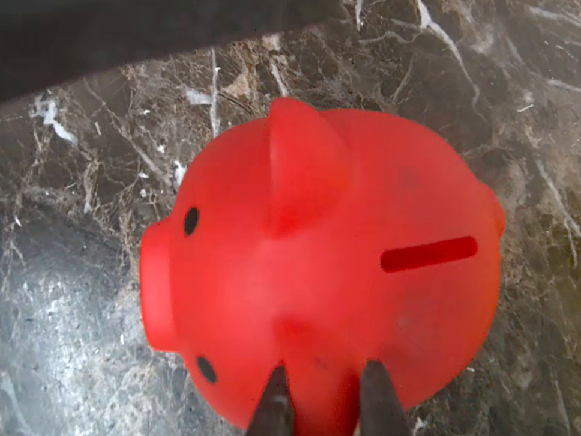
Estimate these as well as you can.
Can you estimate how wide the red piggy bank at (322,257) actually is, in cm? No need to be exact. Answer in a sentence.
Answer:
The real-world width of the red piggy bank at (322,257) is close to 10 cm.
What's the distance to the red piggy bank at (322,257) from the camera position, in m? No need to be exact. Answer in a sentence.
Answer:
The red piggy bank at (322,257) sits 0.10 m from the camera.
